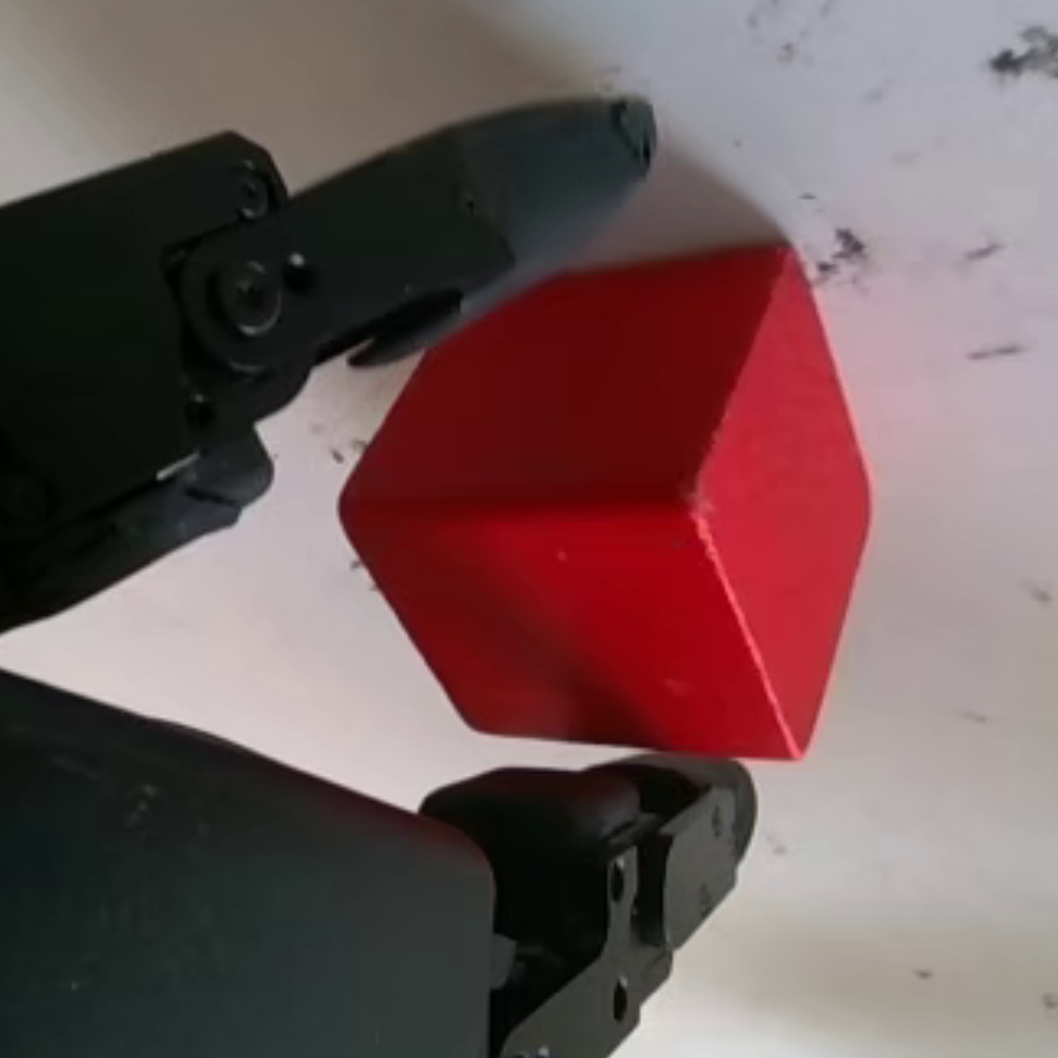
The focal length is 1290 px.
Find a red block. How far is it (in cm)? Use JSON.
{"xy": [622, 504], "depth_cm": 13.8}
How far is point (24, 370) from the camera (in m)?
0.085
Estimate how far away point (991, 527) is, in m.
0.178
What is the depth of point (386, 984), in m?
0.086
